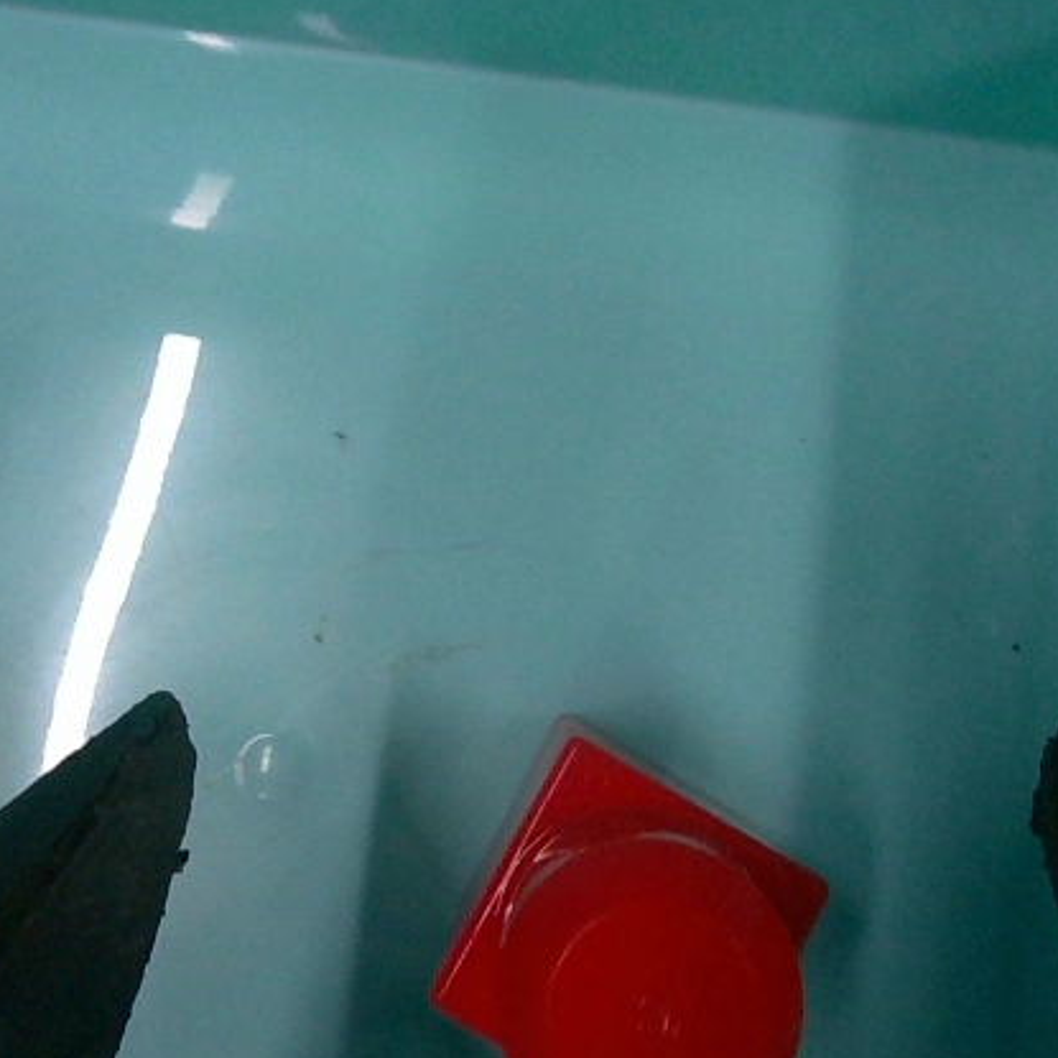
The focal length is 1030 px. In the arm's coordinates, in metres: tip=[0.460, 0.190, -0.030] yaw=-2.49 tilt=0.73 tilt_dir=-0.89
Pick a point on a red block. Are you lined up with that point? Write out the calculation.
Red block: at (630, 952)
Going straight down, the gripper lands at: (598, 735)
Gap right in the image ≈ 0.002 m
Gap up in the image ≈ -0.018 m
Image right, in the arm's axes = (cos(yaw), sin(yaw)) = (cos(-2.49), sin(-2.49)) = (-0.795, -0.606)
Image up, in the arm's axes = (-sin(yaw), cos(yaw)) = (0.606, -0.795)
Move = gap right × image right + gap up × image up = 0.002 × (-0.795, -0.606) + (-0.018) × (0.606, -0.795) = (-0.012, 0.013) m
Target = tip + move = (0.460, 0.190) + (-0.012, 0.013) = (0.448, 0.203) m
Length of the move = √((-0.012)² + 0.013²) = 0.018 m
Lined up (within 0.02 m)? 0.018 < 0.02, so yes
